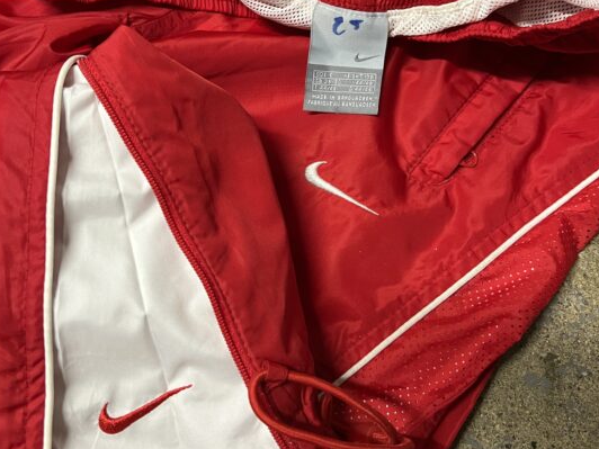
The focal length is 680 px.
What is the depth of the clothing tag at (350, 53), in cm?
41.2
